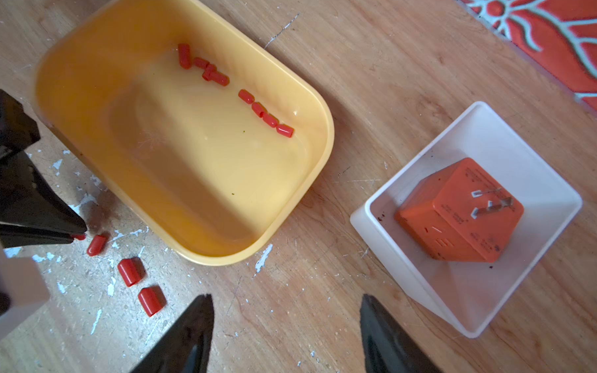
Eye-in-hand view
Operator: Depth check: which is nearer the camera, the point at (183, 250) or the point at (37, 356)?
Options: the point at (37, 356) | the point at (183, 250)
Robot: the point at (183, 250)
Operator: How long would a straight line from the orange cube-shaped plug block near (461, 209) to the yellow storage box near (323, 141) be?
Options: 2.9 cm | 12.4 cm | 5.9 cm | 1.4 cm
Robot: 12.4 cm
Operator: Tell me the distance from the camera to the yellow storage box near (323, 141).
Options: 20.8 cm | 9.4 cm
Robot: 20.8 cm
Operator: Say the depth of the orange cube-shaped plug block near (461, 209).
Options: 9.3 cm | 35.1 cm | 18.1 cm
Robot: 18.1 cm
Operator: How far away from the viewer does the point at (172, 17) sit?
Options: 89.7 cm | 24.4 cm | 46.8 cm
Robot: 24.4 cm
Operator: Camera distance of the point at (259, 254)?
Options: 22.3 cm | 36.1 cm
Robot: 22.3 cm
